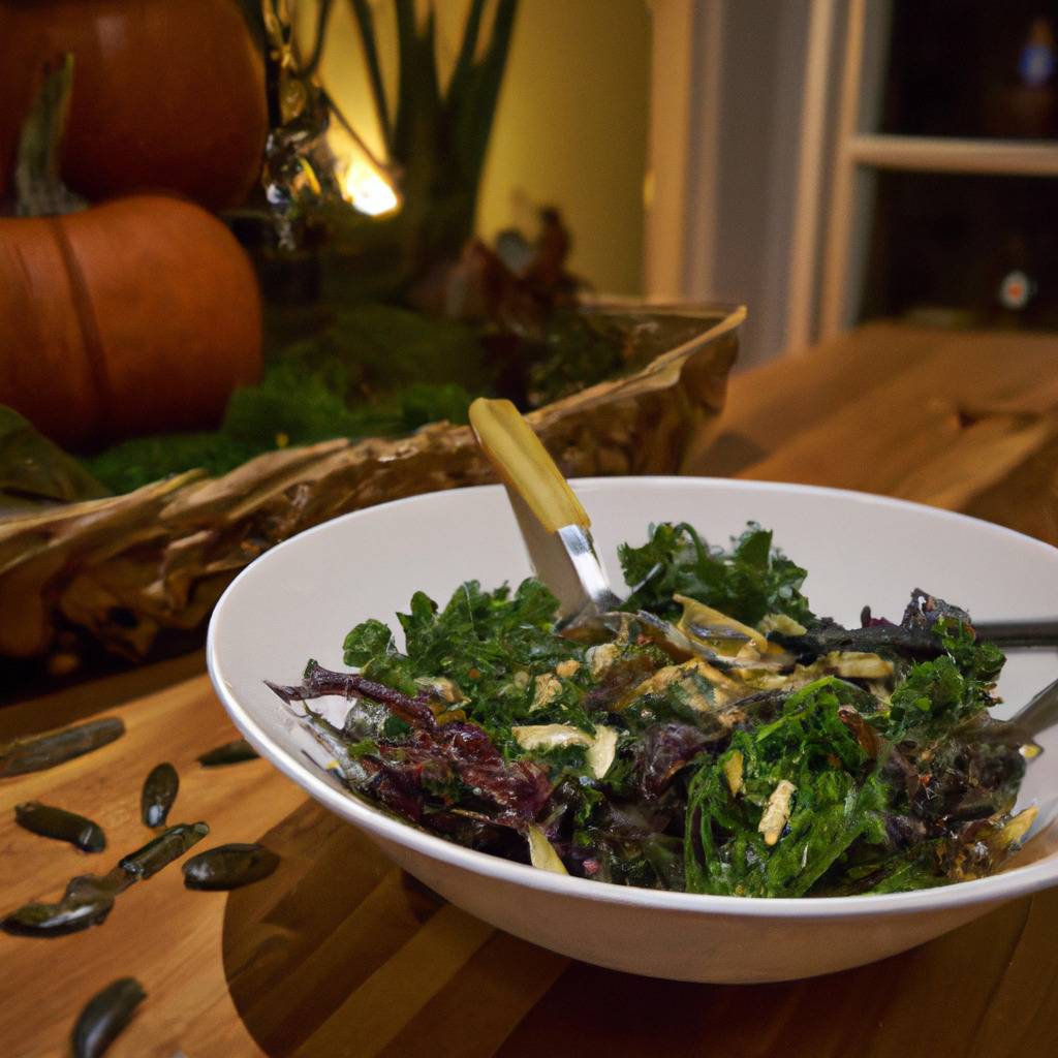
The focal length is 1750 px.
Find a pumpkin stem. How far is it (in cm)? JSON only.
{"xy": [44, 149], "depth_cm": 68.7}
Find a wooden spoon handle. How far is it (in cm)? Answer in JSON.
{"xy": [525, 464], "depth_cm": 55.6}
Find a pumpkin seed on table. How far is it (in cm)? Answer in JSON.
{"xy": [229, 867], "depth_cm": 50.9}
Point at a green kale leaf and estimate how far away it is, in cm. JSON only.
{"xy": [813, 801], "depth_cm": 43.6}
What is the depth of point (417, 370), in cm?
80.1
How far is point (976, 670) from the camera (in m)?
0.487
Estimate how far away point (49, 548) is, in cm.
57.5
